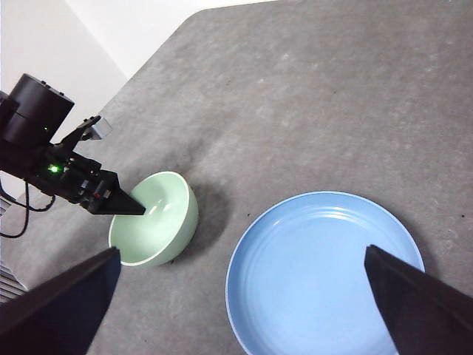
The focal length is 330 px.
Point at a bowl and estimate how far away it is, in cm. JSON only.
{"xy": [160, 214], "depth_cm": 49.9}
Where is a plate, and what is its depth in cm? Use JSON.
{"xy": [325, 274], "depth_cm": 35.3}
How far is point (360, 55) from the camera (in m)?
0.545
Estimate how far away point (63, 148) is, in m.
0.416
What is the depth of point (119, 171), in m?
0.631
